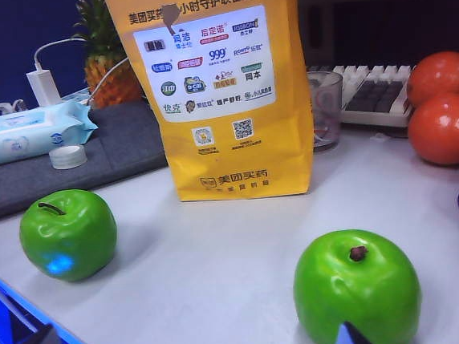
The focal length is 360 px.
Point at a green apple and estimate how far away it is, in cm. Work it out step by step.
Position in the image: (69, 227)
Edge pixels: (49, 194), (89, 275)
Span in pixels = √((89 − 49)² + (275 − 194)²) = 90 px
True span ≈ 8.4 cm
Depth = focal length × true span ÷ span in pixels = 360 × 8.4 ÷ 90 = 33.6 cm
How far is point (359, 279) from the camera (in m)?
0.213
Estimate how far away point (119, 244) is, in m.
0.381
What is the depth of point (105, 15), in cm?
66.0
